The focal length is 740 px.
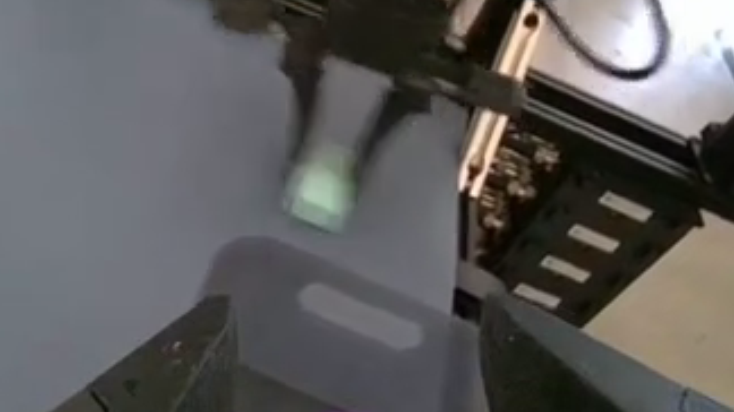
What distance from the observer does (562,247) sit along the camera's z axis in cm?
67.7

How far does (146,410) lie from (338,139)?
399 millimetres

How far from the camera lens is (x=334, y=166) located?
0.44 meters

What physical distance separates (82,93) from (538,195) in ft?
1.31

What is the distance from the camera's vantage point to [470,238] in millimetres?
492

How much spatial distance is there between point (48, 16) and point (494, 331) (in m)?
0.45

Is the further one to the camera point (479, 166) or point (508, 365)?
point (479, 166)

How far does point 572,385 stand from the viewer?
80 millimetres

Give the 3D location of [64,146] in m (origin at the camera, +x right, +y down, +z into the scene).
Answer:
(-0.170, -0.034, 0.397)

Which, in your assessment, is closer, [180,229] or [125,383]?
[125,383]

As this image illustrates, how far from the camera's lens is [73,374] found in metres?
0.31

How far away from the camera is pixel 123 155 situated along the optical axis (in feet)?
1.35

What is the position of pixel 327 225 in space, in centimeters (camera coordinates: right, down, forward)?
(-2.5, 1.1, 43.5)

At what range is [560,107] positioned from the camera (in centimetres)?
63.8

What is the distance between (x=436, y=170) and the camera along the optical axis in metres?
0.52

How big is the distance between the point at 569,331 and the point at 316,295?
23.2 cm

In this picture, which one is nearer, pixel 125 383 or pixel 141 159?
pixel 125 383

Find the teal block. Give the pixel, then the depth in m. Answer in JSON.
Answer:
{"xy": [320, 195], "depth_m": 0.427}
